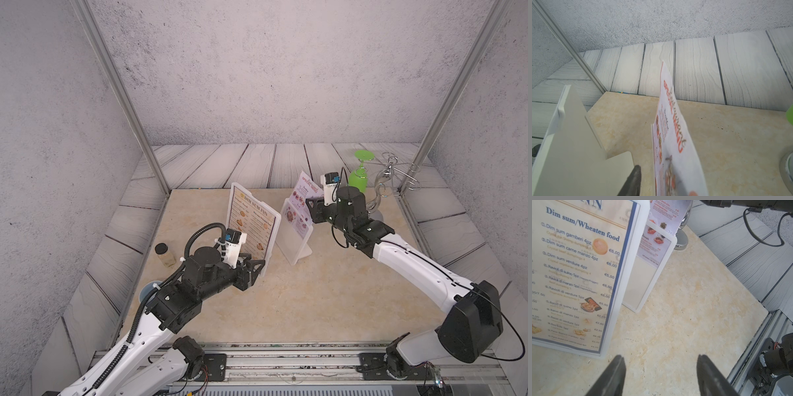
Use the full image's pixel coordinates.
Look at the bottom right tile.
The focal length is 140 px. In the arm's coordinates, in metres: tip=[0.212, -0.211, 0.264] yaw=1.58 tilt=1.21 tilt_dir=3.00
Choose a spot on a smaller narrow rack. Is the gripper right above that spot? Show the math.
Smaller narrow rack: pixel (642, 282)
Spot straight below the gripper: (611, 391)
Gap right in the image ≈ 0.023 m
Gap up in the image ≈ 0.191 m
Image right, in the arm's axes = (cos(yaw), sin(yaw)) = (cos(1.58), sin(1.58)) = (-0.009, 1.000)
Image up, in the arm's axes = (-sin(yaw), cos(yaw)) = (-1.000, -0.009)
Move = gap right * image right + gap up * image up = 0.023 * (-0.009, 1.000) + 0.191 * (-1.000, -0.009) = (-0.191, 0.021) m
Goal = tip + move = (0.212, -0.211) + (-0.191, 0.021) = (0.021, -0.190) m
Length of the move = sqrt((-0.191)^2 + 0.021^2) = 0.192 m
Lined up (within 0.02 m)? 0.192 >= 0.02, so no
